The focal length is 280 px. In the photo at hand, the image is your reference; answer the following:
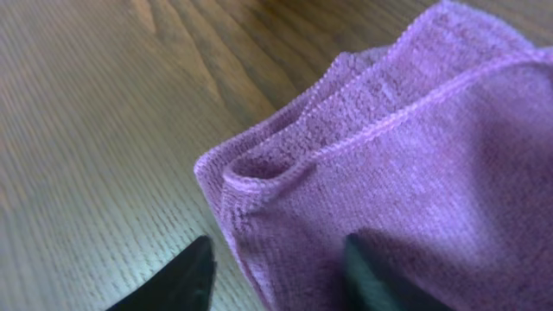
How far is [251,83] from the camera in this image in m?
0.154

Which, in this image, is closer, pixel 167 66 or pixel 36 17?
pixel 167 66

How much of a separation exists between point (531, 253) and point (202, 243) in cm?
11.1

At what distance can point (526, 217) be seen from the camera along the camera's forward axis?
9.7 centimetres

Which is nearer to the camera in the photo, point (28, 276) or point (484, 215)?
point (484, 215)

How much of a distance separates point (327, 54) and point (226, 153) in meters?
0.078

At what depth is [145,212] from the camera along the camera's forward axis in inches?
5.51

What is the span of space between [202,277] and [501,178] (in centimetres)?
10.9

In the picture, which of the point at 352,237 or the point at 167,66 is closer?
the point at 352,237

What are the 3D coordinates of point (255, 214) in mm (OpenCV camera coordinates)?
(-7, 22, 104)

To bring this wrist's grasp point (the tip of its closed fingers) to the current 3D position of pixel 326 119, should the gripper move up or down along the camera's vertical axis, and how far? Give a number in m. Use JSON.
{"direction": "up", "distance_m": 0.049}

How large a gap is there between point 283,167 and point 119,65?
0.135 meters

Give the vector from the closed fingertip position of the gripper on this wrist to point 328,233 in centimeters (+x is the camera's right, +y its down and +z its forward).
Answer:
(2.1, -0.5, 1.1)

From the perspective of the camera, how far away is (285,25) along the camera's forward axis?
16.3 cm

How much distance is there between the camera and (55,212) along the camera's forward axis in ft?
0.490

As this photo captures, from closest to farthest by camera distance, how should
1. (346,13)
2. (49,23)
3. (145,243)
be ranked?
(145,243) < (346,13) < (49,23)

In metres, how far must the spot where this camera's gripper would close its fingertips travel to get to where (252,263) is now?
0.011

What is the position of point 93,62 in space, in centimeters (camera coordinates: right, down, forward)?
(-11.8, -6.0, 18.2)

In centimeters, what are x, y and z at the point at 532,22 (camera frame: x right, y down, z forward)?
(12.6, -6.4, 13.6)

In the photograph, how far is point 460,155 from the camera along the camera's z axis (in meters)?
0.104

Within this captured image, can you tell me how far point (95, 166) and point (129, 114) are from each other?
3.4 centimetres

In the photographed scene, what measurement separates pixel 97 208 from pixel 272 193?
10.1 centimetres

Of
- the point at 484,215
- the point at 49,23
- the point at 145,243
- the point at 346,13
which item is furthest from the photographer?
the point at 49,23

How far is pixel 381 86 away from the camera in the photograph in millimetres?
113

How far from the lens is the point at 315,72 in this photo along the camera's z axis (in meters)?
0.148

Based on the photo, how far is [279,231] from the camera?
104mm

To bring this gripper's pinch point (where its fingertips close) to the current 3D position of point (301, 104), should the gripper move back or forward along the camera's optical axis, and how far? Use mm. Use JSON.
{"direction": "forward", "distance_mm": 32}
